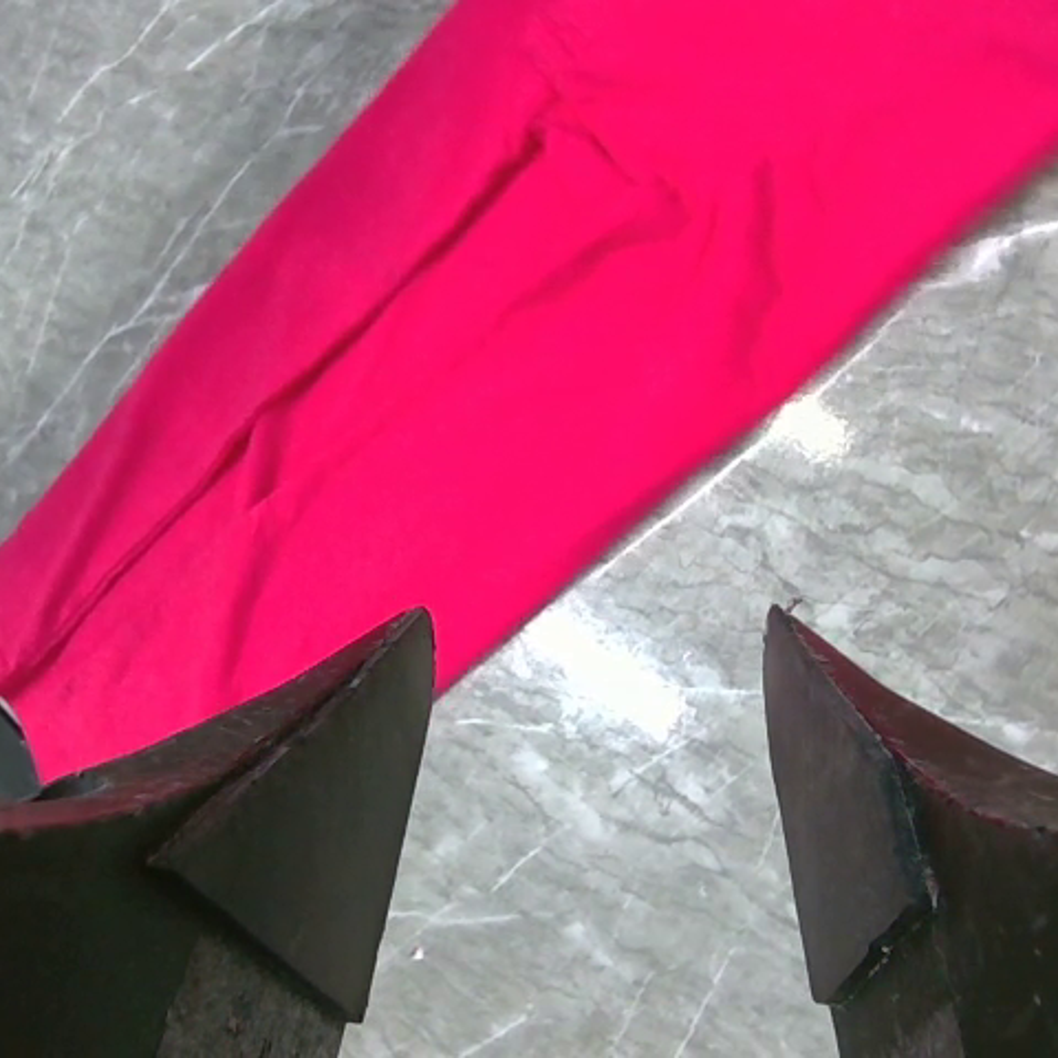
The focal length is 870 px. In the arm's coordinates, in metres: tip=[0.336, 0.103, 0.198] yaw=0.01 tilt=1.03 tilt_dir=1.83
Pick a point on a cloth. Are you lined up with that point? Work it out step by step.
Cloth: pixel (600, 230)
Where the gripper would land if it went straight down: (808, 622)
Gap right in the picture ~ -0.080 m
Gap up in the picture ~ 0.161 m
Picture right, in the arm's axes = (cos(yaw), sin(yaw)) = (cos(0.01), sin(0.01)) = (1.000, 0.010)
Picture up, in the arm's axes = (-sin(yaw), cos(yaw)) = (-0.010, 1.000)
Move = gap right * picture right + gap up * picture up = -0.080 * (1.000, 0.010) + 0.161 * (-0.010, 1.000) = (-0.082, 0.160) m
Target = tip + move = (0.336, 0.103) + (-0.082, 0.160) = (0.254, 0.263) m
Length of the move = sqrt((-0.082)**2 + 0.160**2) = 0.180 m
Lined up (within 0.02 m)? 0.180 >= 0.02, so no
